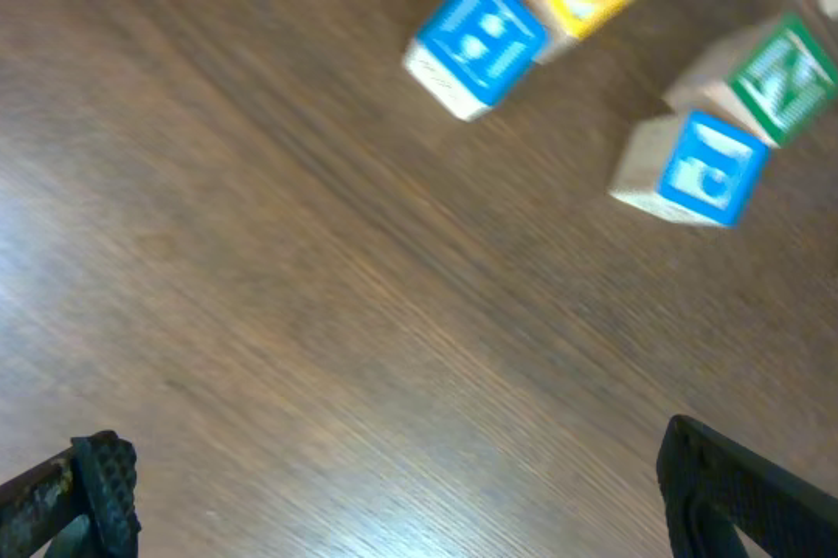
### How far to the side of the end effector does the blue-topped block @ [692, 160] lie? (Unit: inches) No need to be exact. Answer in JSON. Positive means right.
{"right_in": 4}

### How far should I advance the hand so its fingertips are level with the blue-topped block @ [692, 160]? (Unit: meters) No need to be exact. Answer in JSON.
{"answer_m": 0.10}

